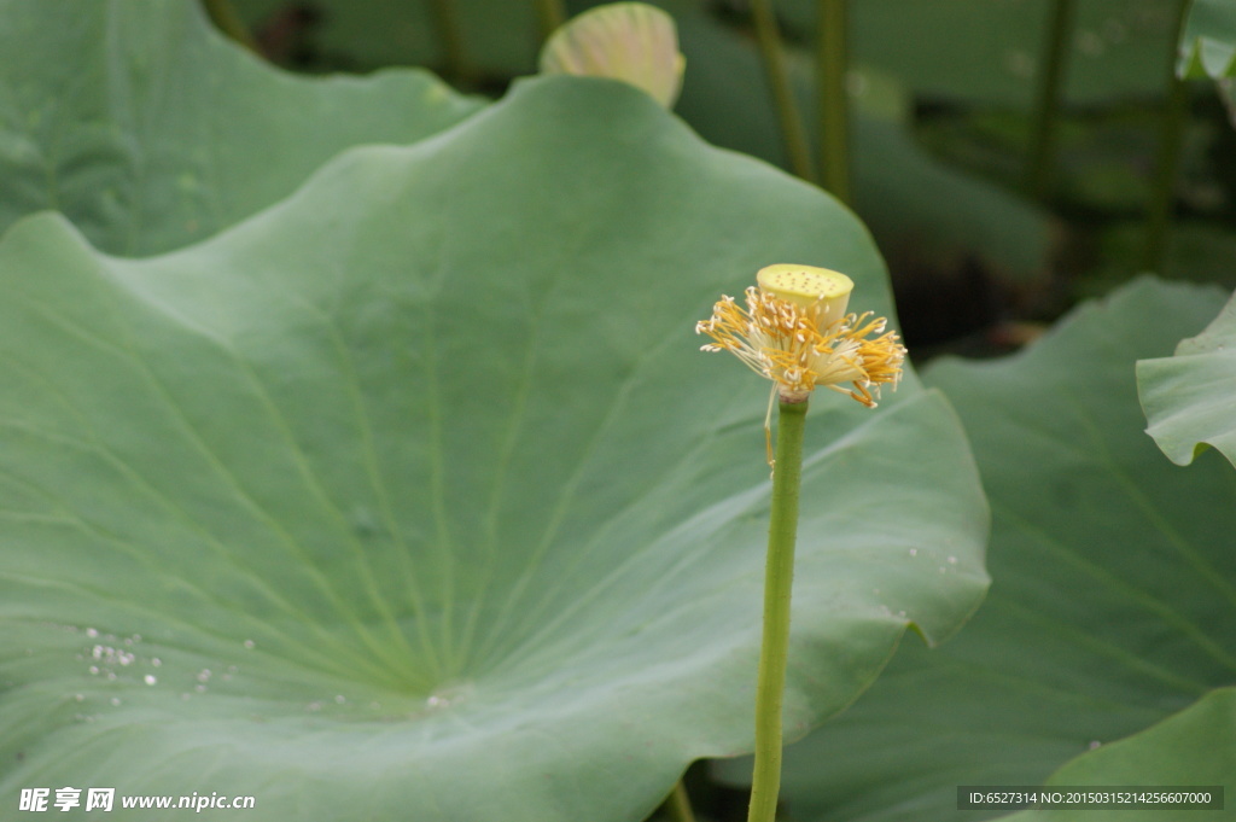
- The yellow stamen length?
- roughly 6.0 centimetres
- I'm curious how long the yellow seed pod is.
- roughly 2.9 centimetres
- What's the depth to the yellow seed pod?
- roughly 49.6 centimetres
